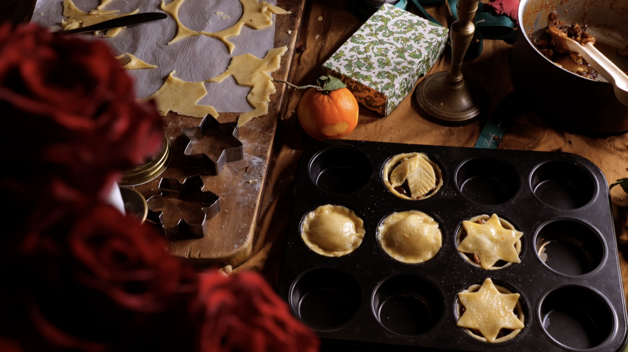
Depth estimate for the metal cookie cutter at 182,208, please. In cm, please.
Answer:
Approximately 75.9 cm.
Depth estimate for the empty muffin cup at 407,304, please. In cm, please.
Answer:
Approximately 70.9 cm.
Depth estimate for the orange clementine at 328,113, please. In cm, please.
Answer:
Approximately 78.5 cm.
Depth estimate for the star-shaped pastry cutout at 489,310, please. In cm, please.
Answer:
Approximately 67.4 cm.
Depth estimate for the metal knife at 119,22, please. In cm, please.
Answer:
Approximately 92.4 cm.
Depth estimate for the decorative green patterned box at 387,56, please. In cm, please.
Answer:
Approximately 87.4 cm.
